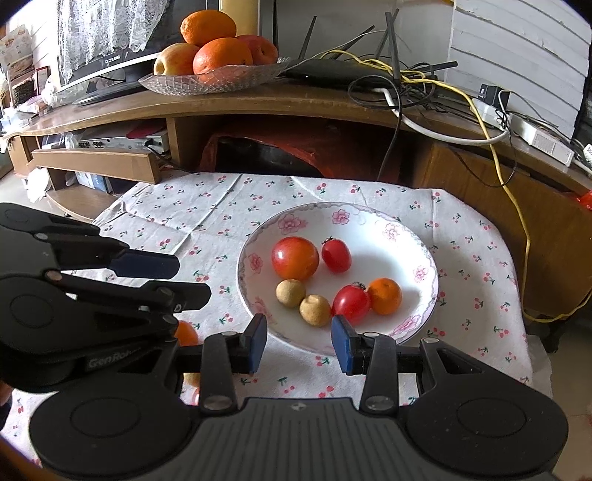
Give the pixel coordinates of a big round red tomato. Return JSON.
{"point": [294, 258]}
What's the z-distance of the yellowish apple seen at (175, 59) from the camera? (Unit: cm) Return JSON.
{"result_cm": 29.7}
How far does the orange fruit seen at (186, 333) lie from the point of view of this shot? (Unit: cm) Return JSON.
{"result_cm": 20.2}
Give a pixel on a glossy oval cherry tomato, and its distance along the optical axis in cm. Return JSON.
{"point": [351, 302], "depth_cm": 21.3}
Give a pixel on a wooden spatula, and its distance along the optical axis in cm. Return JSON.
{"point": null, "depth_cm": null}
